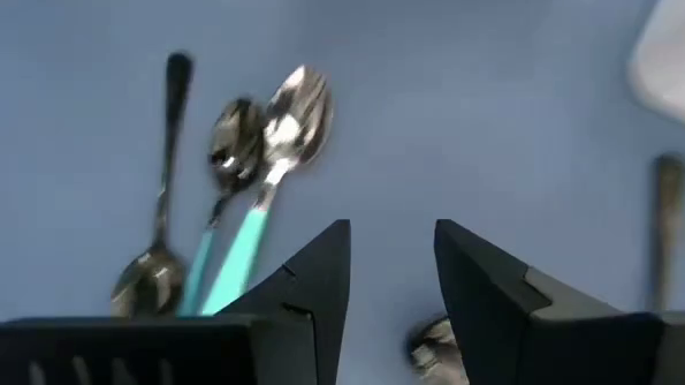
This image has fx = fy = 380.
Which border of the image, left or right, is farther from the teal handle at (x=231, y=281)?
Right
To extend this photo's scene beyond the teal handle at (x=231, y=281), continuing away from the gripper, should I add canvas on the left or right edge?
Left
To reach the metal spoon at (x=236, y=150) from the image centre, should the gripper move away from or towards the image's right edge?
Away from
